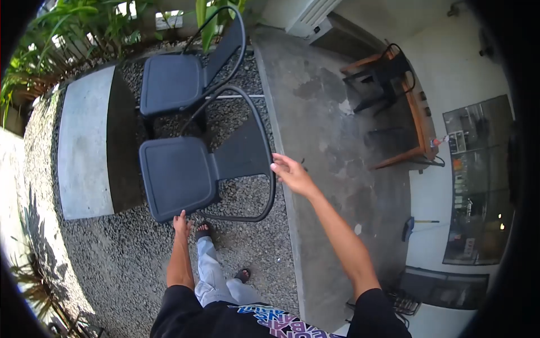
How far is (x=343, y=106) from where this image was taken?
1.472 metres

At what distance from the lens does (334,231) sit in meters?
0.353

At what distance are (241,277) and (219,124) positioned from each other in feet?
3.844

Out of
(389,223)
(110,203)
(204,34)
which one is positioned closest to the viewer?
(110,203)

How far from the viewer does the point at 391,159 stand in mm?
1305

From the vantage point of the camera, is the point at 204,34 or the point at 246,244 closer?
the point at 204,34

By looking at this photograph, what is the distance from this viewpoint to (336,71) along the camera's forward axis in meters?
1.491

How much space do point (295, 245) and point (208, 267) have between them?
75.3cm

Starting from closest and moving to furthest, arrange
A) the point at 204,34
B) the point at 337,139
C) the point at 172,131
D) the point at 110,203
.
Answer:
1. the point at 110,203
2. the point at 204,34
3. the point at 172,131
4. the point at 337,139

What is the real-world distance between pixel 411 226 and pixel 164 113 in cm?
323.5

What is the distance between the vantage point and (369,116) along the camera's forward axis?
1463 mm

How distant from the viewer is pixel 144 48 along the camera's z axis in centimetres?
104.5

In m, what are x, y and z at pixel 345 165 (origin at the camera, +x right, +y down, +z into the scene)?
(0.793, 0.004, 1.377)

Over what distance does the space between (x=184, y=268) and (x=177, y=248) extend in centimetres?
9.5

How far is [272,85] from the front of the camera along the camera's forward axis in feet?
4.112

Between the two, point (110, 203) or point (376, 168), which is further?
point (376, 168)

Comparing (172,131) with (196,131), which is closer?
(172,131)

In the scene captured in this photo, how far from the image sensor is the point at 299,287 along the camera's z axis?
47.64 inches

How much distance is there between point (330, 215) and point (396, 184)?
6.631 ft

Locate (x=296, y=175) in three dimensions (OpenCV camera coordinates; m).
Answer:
(0.100, 0.026, 0.415)

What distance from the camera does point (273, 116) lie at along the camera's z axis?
4.191ft

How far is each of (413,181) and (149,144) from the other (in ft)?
9.106

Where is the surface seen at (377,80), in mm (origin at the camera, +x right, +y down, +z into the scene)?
(1300, -887, 1341)
